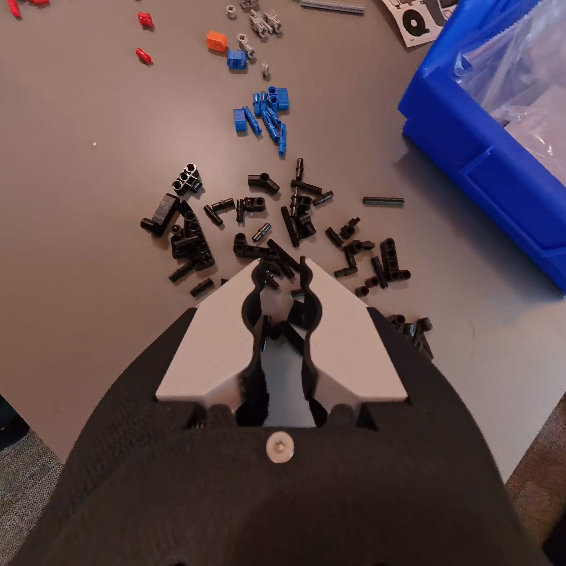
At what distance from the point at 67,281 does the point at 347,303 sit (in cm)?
18.0

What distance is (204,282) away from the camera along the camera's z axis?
0.16m

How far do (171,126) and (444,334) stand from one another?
25.5 centimetres

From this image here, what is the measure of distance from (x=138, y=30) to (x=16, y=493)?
1.30 metres

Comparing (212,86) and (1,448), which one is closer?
(212,86)

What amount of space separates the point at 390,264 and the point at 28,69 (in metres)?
0.30

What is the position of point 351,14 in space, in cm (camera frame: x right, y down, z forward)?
(6.1, -23.6, 20.9)

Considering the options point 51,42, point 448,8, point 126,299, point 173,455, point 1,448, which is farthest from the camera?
point 1,448

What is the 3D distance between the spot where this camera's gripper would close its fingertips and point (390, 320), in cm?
8.5

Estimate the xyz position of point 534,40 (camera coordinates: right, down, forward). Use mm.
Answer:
(148, -143, 140)

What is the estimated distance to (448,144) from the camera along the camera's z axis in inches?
6.17

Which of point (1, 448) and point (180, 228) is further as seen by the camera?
point (1, 448)

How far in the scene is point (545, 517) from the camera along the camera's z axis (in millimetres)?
853

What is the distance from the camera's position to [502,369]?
17.1cm

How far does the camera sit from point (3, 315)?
151mm

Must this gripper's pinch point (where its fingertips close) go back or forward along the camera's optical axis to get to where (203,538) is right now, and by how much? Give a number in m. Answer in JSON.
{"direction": "back", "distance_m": 0.114}

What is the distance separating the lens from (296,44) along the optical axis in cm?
20.0

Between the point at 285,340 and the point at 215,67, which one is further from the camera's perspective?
the point at 215,67

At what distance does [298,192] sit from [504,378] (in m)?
0.20

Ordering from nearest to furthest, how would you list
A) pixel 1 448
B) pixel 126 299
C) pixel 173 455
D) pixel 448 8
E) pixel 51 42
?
pixel 173 455, pixel 126 299, pixel 51 42, pixel 448 8, pixel 1 448

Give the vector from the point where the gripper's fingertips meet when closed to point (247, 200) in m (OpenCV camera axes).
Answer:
(-0.026, -0.044, 0.017)

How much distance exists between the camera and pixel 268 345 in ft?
0.53

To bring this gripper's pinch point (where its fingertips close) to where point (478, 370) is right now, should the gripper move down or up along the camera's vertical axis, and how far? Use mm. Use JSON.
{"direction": "down", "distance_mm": 77}

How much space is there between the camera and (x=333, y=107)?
19.4 cm

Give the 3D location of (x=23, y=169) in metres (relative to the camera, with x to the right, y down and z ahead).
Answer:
(-0.181, -0.080, 0.166)

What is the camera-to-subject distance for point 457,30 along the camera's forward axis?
0.429ft

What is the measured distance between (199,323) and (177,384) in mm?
24
